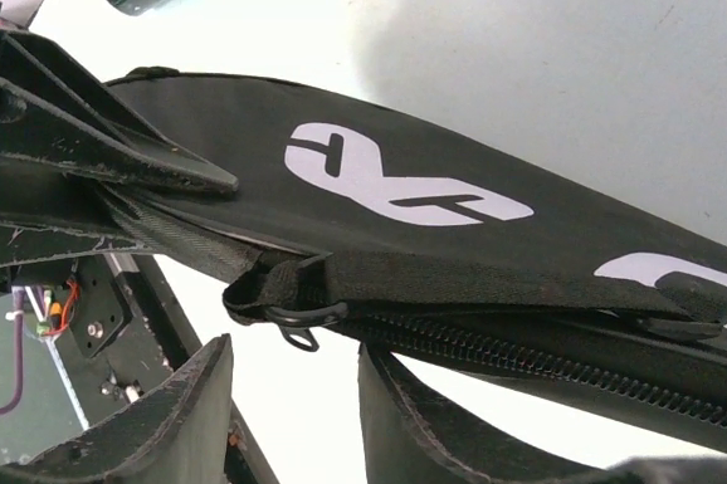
(1) Is the zipper at pixel x=517, y=352 less than 4.3 centimeters from where the fingers end?
Solution: No
